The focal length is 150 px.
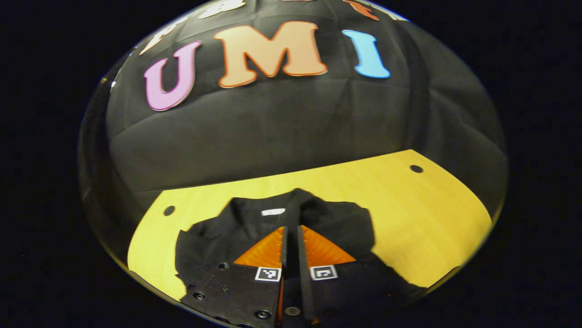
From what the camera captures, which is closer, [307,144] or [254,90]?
[254,90]

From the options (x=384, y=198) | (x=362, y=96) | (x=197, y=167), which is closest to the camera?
(x=384, y=198)

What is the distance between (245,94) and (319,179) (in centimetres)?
37.1

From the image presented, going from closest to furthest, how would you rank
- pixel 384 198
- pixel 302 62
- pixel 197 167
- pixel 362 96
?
pixel 384 198 < pixel 302 62 < pixel 362 96 < pixel 197 167

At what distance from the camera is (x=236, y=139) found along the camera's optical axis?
43.9 centimetres

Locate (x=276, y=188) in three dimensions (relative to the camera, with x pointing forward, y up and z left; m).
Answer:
(0.402, -0.073, 0.042)

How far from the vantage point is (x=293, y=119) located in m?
0.43

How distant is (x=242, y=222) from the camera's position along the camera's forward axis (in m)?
0.29

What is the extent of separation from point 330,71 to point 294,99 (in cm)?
16.8

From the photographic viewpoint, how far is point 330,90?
0.39 metres

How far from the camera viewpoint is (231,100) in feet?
1.25

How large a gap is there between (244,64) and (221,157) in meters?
0.37

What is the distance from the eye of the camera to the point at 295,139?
1.501 feet

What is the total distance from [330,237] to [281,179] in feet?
0.88

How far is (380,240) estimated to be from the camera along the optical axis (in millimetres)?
190

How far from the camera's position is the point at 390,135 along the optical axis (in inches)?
18.23

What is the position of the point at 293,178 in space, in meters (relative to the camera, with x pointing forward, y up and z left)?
(0.436, -0.044, -0.005)

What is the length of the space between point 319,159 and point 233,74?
443 mm

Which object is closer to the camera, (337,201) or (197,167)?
(337,201)

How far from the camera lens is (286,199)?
32.5cm

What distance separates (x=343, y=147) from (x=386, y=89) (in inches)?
12.70

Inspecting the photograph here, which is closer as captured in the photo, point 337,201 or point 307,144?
point 337,201

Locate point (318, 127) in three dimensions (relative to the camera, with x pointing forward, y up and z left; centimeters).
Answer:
(44.5, 13.9, -8.8)
